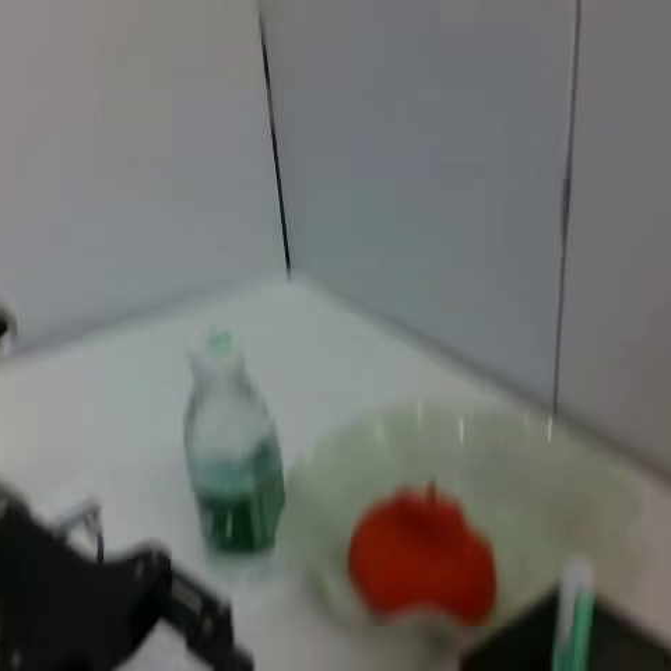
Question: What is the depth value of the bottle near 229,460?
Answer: roughly 50.8 cm

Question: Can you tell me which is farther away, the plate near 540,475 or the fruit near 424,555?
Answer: the plate

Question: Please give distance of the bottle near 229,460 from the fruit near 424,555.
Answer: roughly 12.6 cm

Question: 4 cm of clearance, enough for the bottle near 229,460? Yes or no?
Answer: no

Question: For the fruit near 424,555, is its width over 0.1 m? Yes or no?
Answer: no

